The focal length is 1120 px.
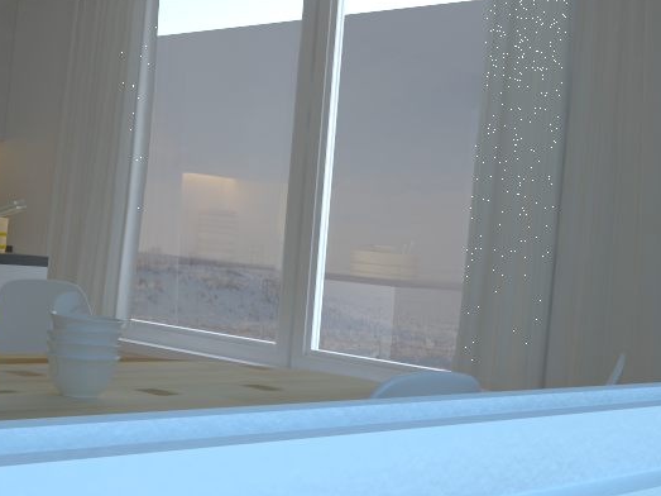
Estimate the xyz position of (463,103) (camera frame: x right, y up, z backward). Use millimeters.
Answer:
(525, 576, -4459)

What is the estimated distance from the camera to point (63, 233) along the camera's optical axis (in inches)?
228

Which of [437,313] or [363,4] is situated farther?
[363,4]

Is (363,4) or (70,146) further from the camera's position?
(70,146)

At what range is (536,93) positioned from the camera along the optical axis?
4.04 meters

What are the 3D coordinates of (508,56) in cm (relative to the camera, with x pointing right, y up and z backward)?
(65, 70, -412)

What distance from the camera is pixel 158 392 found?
238cm

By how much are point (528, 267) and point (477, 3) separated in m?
1.14

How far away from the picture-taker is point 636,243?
12.5 ft

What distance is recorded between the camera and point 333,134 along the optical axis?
16.0 feet

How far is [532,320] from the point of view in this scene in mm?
3971

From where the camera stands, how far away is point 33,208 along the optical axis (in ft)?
20.2

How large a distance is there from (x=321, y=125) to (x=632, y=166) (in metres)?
1.52

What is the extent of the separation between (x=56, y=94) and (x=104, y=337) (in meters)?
4.17

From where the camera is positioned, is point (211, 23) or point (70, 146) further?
point (70, 146)

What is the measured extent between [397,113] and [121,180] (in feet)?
5.27

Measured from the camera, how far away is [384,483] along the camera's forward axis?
14.4 inches

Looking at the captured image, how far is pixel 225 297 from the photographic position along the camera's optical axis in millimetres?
5261

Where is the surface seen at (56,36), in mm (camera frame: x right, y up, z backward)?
(-1539, 1186, -6129)

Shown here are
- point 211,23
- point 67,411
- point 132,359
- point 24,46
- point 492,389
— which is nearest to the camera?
point 67,411

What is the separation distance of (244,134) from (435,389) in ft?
12.4

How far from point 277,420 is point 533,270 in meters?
3.66

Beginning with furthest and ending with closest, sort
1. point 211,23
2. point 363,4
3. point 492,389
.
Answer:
point 211,23, point 363,4, point 492,389
